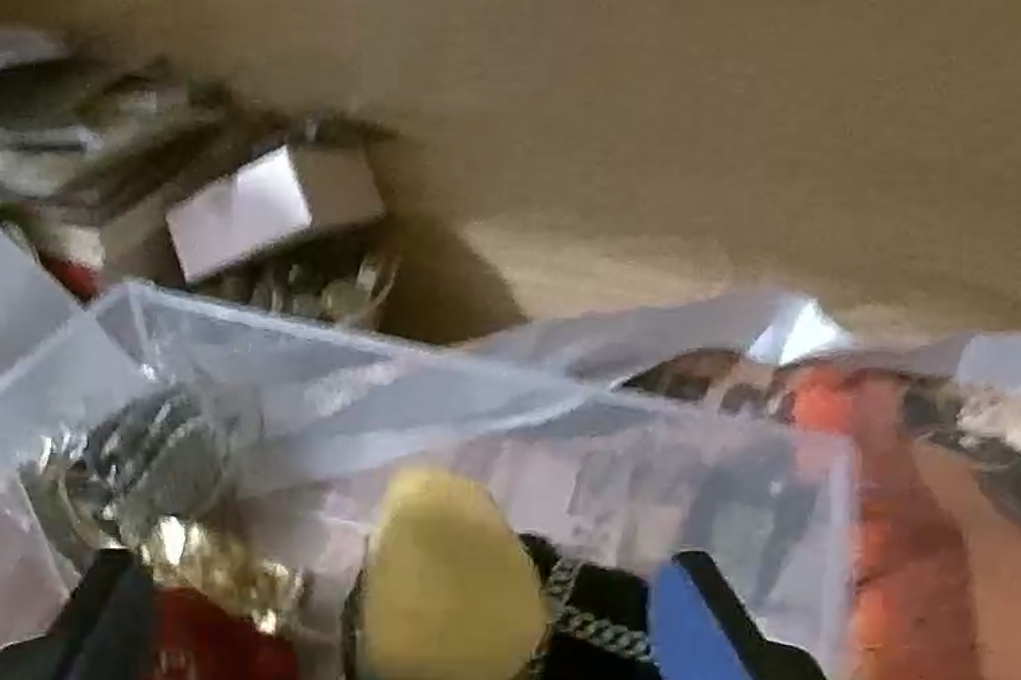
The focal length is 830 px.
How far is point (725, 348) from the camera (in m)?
0.348
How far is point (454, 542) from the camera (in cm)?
19.7
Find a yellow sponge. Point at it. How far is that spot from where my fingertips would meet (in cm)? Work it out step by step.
Where the fingertips would meet: pixel (410, 590), depth ≈ 12.9 cm
Yellow sponge: pixel (456, 612), depth ≈ 18.2 cm
Forward = object depth - fingertip depth = 18.2 - 12.9 = 5.3 cm
Right of the fingertips ≈ 1.1 cm
Down from the fingertips ≈ 2.0 cm
Distance = sqrt(forward^2 + right^2 + down^2) = sqrt(5.3^2 + 1.1^2 + 2.0^2) = 5.8 cm
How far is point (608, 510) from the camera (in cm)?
29.0
